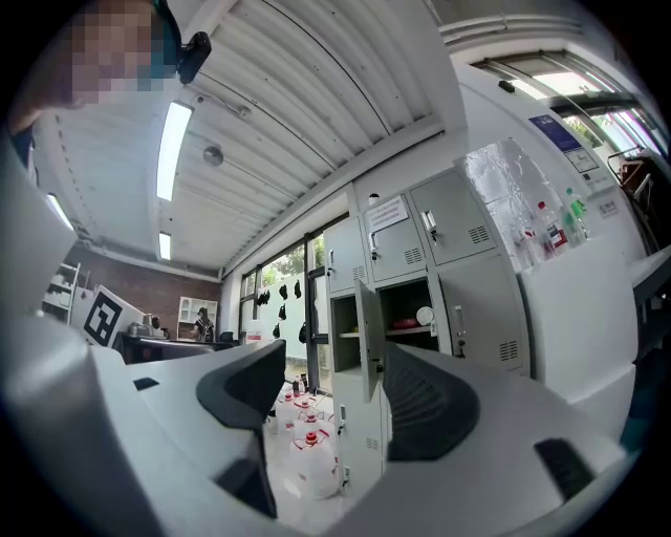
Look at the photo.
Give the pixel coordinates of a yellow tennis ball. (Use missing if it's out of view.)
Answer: missing
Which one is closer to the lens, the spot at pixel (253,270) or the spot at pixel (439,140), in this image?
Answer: the spot at pixel (439,140)
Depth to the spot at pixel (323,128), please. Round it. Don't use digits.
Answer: one hundred twenty-six centimetres
